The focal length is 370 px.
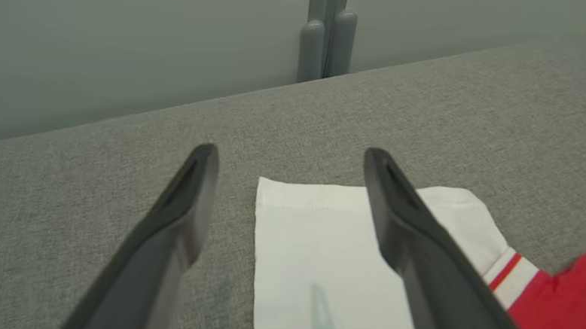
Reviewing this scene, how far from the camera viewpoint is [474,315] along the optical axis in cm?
6.3

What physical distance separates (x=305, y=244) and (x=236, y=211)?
0.039 metres

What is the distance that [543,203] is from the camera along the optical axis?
20.4 cm

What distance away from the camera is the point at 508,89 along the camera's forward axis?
255 millimetres

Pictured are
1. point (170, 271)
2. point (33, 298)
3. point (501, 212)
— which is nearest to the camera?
point (170, 271)

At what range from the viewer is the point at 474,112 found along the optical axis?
240 mm

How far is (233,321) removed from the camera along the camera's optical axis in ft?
0.532

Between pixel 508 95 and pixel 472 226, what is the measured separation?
0.371 feet

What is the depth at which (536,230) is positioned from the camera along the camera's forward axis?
0.195m

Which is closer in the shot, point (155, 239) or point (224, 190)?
point (155, 239)

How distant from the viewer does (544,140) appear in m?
0.230

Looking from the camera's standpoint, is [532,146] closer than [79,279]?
No

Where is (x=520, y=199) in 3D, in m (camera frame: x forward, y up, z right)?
(0.205, -0.019, 0.124)

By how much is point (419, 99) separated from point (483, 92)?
0.047 m

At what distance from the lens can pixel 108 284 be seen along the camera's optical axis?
0.067 metres

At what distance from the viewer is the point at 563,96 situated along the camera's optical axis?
25.4 centimetres

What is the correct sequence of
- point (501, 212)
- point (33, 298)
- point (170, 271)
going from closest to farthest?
point (170, 271), point (33, 298), point (501, 212)

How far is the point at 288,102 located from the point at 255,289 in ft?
0.389

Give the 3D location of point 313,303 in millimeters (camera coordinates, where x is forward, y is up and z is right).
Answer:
(167, -61, 9)

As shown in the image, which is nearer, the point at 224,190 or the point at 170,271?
the point at 170,271

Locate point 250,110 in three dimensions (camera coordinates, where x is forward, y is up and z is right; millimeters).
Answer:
(232, 35, -27)

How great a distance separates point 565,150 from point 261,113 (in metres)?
0.187

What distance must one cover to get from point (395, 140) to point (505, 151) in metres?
0.066
